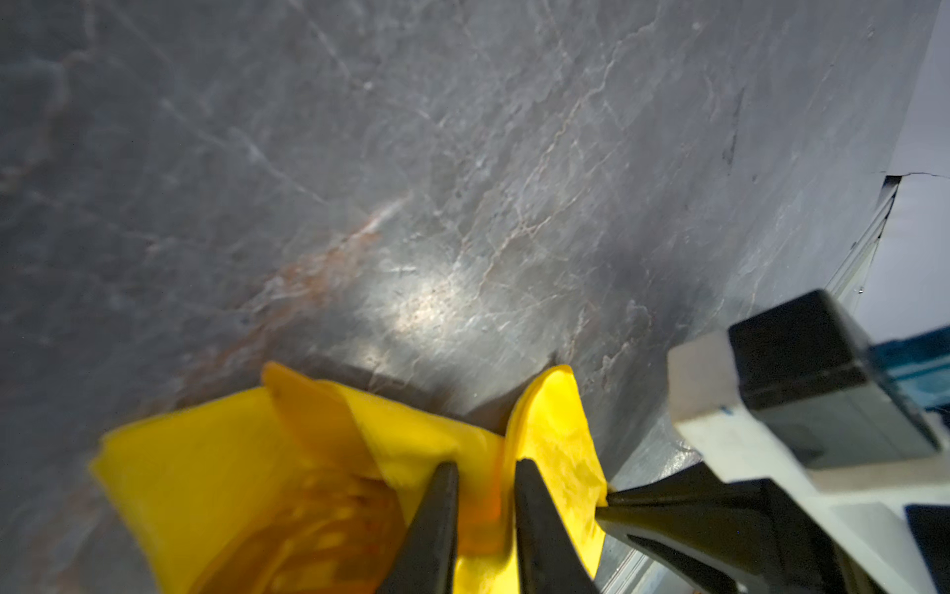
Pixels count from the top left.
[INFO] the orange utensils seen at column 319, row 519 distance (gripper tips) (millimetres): 40
